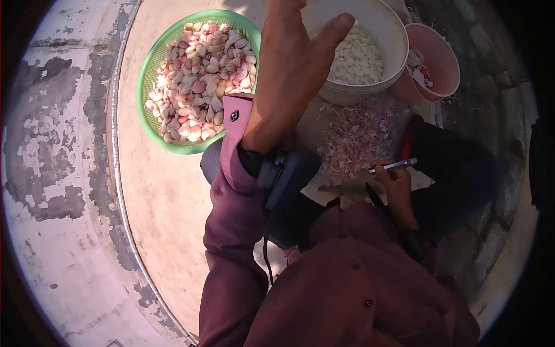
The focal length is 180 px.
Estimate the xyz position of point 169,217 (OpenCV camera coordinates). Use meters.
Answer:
(-0.759, 0.384, 1.098)

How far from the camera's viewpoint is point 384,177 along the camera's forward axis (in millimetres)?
300

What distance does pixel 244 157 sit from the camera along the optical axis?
0.163 metres

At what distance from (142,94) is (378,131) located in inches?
31.03

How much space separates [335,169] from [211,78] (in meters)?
0.550

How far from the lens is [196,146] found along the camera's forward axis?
14.28 inches

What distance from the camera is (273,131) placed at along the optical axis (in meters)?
0.152

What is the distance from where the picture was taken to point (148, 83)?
0.376m

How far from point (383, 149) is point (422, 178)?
23.1cm

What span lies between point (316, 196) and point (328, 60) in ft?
2.154

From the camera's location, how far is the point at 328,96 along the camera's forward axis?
2.072 feet

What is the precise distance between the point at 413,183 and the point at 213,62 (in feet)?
2.737

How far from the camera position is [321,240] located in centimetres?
33.9

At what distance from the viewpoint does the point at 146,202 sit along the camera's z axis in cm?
118.0

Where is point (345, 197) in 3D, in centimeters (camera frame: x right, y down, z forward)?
(30.1, 13.6, 68.9)

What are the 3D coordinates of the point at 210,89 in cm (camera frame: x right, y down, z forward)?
(-13.1, -15.8, 33.2)

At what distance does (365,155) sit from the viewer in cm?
60.5
